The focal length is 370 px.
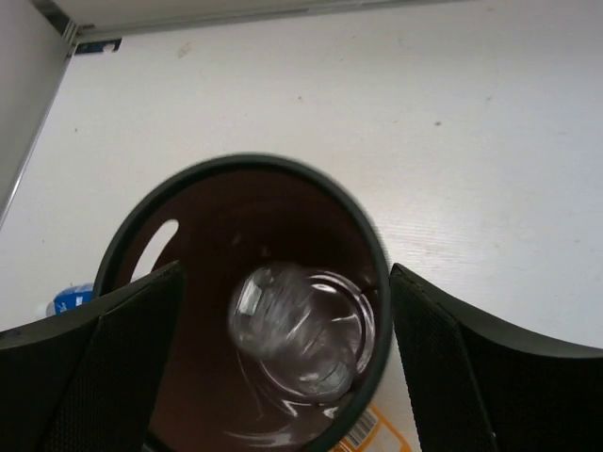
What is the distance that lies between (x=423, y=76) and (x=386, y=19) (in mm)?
130

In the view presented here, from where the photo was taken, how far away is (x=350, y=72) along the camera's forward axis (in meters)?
0.558

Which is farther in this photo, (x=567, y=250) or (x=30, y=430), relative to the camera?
(x=567, y=250)

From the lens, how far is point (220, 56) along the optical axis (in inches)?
25.10

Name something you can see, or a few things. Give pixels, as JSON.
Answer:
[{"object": "dropped bottle", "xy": [298, 330]}]

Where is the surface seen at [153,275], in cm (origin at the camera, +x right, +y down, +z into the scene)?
(-5.2, 1.5, 12.7)

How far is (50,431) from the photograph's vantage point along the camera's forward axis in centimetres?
7.3

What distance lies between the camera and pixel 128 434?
0.103 metres

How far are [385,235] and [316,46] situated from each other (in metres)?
0.341

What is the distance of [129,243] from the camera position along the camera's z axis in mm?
259

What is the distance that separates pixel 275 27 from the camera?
0.629m

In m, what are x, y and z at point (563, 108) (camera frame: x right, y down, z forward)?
(0.330, -0.155, 0.460)

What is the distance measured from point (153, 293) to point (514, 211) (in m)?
0.437

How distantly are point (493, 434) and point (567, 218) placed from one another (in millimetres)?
438

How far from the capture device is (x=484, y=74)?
0.502 m

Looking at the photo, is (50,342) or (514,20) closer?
(50,342)

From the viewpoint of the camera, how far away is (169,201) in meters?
0.264

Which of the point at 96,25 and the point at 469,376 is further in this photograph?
the point at 96,25
